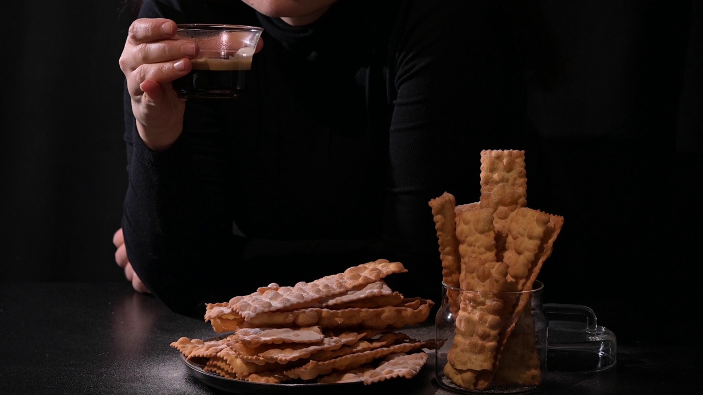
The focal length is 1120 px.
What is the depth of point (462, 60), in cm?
129.4
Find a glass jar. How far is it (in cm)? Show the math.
Position in the image: (491, 340)
Edge pixels: (437, 349), (545, 334)
Apparent span = sqrt((545 - 437)^2 + (349 - 334)^2) = 109 px
Actual span ≈ 8.6 cm
Depth = focal length * actual span / apparent span = 1120 * 8.6 / 109 = 88.4 cm
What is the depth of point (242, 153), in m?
1.415
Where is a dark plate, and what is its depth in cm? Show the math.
Position in the image: (286, 387)
Edge pixels: (189, 372), (402, 389)
Apparent span = sqrt((402 - 189)^2 + (389 - 372)^2) = 214 px
Actual span ≈ 16.9 cm
Depth = focal length * actual span / apparent span = 1120 * 16.9 / 214 = 88.4 cm
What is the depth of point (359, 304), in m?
0.933
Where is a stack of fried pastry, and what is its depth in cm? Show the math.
Position in the image: (316, 331)
Edge pixels: (173, 345), (426, 318)
Apparent span = sqrt((426 - 173)^2 + (345 - 318)^2) = 254 px
Actual span ≈ 20.7 cm
Depth = focal length * actual span / apparent span = 1120 * 20.7 / 254 = 91.3 cm
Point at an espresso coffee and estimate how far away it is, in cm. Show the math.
Position in the image: (215, 77)
Edge pixels: (173, 88), (250, 69)
Apparent span = sqrt((250 - 173)^2 + (88 - 69)^2) = 79 px
Actual span ≈ 7.3 cm
Depth = focal length * actual span / apparent span = 1120 * 7.3 / 79 = 103.5 cm
